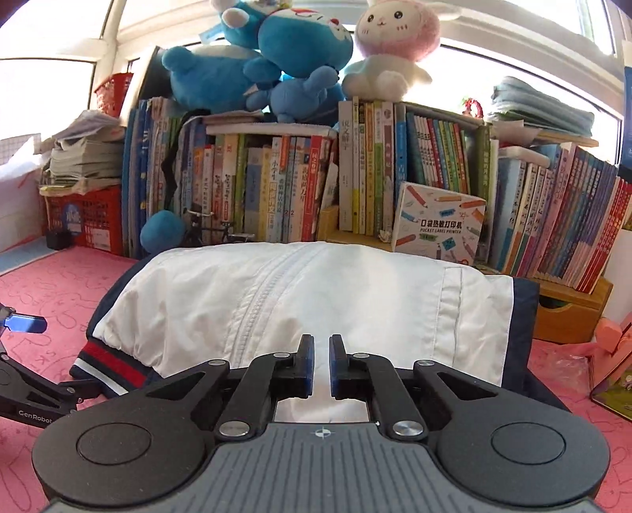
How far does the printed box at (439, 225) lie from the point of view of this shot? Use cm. The z-distance from the camera to the printed box at (439, 225) is 36.5cm.
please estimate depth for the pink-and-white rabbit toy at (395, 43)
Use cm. The distance from the camera to the pink-and-white rabbit toy at (395, 43) is 35.9cm.
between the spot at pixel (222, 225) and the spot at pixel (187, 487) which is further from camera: Of the spot at pixel (222, 225) and the spot at pixel (187, 487), the one farther from the camera is the spot at pixel (222, 225).
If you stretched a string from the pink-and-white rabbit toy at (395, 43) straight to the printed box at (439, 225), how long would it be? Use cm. The direct distance between the pink-and-white rabbit toy at (395, 43) and the printed box at (439, 225) works out to 30.6cm.
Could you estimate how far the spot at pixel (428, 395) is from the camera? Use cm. The spot at pixel (428, 395) is at a depth of 7.4cm.
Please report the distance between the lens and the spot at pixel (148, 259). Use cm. As far as I can tell, the spot at pixel (148, 259) is 33.0cm from the camera.
